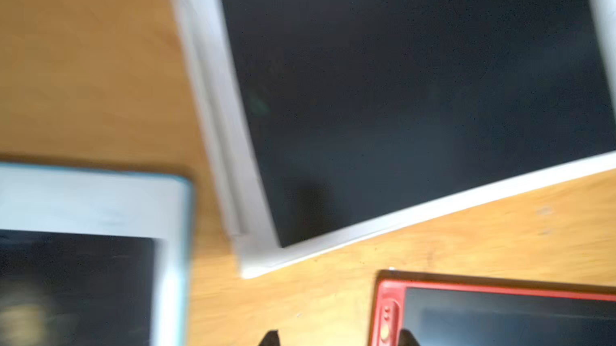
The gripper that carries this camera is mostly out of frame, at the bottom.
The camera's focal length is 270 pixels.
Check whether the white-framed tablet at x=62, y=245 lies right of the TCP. no
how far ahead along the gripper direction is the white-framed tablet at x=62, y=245 about 0.040 meters
